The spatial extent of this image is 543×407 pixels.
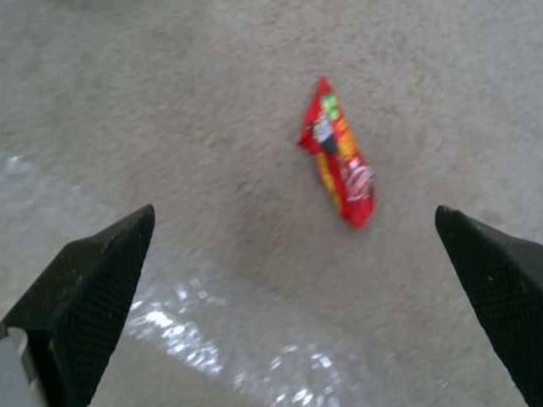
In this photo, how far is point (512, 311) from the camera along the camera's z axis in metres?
0.087

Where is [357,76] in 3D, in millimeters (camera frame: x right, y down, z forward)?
(59, -66, 226)

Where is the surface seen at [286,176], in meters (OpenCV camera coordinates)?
(0.009, -0.013, 0.214)

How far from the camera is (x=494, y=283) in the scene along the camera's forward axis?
3.73 inches

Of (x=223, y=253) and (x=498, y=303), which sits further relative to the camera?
(x=223, y=253)

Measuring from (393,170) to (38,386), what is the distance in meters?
0.208

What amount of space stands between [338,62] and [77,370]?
0.204m

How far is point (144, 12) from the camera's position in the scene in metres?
0.219

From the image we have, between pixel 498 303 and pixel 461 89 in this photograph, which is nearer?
pixel 498 303

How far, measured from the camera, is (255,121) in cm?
21.7

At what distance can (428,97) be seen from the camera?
0.741 ft

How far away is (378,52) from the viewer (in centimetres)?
22.9

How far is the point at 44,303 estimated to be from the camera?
0.241 ft

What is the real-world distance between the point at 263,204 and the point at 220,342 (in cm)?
7.4

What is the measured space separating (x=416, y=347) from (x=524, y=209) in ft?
0.348

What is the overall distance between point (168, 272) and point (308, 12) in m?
0.163

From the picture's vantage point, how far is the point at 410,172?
221mm

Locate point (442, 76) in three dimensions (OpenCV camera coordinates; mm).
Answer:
(119, -66, 228)

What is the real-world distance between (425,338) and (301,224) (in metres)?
0.103

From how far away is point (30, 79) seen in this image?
207mm
